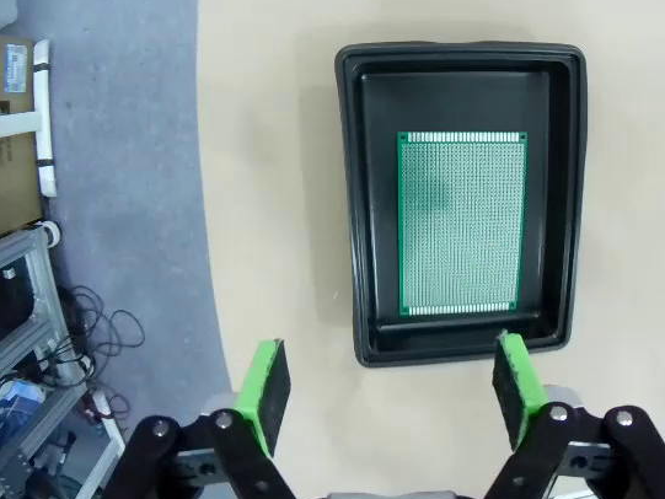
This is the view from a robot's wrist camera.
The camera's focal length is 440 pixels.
What's the minimum gripper opening that fits around the BCB? Roughly is fine.
=> 8 cm
